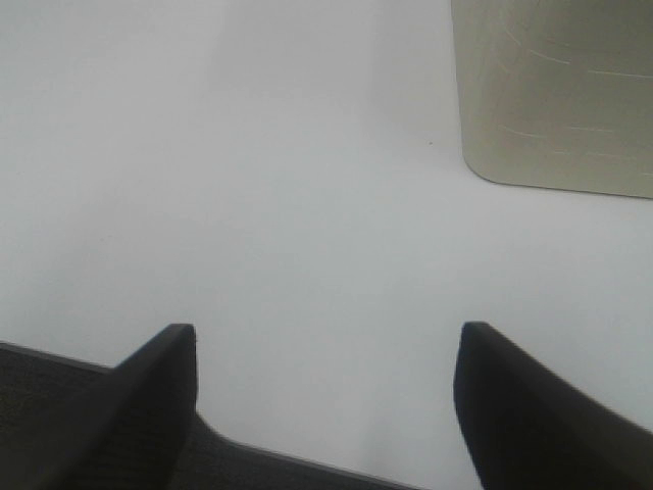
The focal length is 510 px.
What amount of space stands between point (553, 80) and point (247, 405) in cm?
28.9

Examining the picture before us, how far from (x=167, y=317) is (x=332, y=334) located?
11.5cm

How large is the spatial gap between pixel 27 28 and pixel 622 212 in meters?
0.579

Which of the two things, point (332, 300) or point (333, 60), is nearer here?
point (332, 300)

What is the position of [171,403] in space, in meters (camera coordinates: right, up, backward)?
(-0.030, -0.035, -0.101)

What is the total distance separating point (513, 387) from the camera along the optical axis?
9.2cm

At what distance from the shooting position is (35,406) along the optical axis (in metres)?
0.312

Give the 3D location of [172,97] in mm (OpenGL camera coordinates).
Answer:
(-141, 119, -471)

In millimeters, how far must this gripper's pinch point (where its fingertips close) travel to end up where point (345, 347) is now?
238

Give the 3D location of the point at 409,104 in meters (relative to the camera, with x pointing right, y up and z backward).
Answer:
(0.078, 0.116, -0.483)

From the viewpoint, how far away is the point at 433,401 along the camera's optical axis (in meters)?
0.337

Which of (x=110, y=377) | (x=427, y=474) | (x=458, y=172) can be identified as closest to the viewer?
(x=110, y=377)

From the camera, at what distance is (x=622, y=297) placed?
38.5cm

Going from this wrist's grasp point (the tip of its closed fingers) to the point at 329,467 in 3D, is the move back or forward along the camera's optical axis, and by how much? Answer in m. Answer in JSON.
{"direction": "forward", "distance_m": 0.193}

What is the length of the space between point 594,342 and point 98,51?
0.499 metres

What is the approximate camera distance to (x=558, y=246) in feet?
1.334

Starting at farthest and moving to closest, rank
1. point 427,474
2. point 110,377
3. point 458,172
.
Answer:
point 458,172, point 427,474, point 110,377

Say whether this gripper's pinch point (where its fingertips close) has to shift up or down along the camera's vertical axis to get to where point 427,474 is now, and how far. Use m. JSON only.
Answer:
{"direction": "down", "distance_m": 0.119}

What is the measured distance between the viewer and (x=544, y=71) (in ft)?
1.087

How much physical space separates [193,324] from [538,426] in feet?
0.991

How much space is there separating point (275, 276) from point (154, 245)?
0.313 ft

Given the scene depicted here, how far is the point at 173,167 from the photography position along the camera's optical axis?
427 millimetres

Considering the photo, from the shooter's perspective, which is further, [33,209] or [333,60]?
[333,60]

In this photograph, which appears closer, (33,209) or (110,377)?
(110,377)

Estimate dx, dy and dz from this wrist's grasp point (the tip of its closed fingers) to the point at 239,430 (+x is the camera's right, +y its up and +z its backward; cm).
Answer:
(-5.5, -9.5, -20.1)

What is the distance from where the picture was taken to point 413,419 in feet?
1.083

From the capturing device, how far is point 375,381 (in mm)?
342
